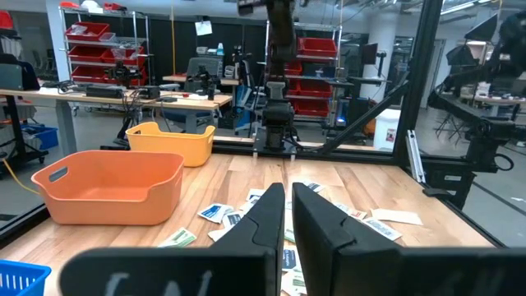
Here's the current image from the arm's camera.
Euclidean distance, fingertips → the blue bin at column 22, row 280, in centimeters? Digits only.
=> 30.4
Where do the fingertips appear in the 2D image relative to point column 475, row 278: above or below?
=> above
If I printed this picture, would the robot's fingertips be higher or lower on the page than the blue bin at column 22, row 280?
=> higher
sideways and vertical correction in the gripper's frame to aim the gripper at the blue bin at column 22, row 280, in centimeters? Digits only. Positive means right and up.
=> (-24.5, -15.0)
